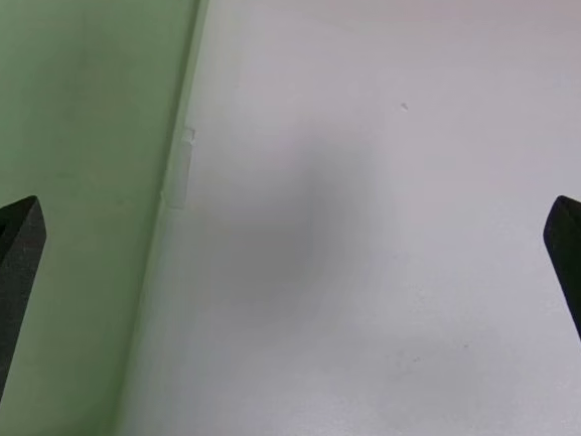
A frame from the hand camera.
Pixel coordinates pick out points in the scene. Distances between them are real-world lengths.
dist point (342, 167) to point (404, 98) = 4 cm.
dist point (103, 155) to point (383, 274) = 11 cm.
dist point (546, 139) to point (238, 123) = 12 cm.
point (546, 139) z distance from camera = 26 cm.
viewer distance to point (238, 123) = 25 cm.
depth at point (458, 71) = 26 cm.
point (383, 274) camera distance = 24 cm.
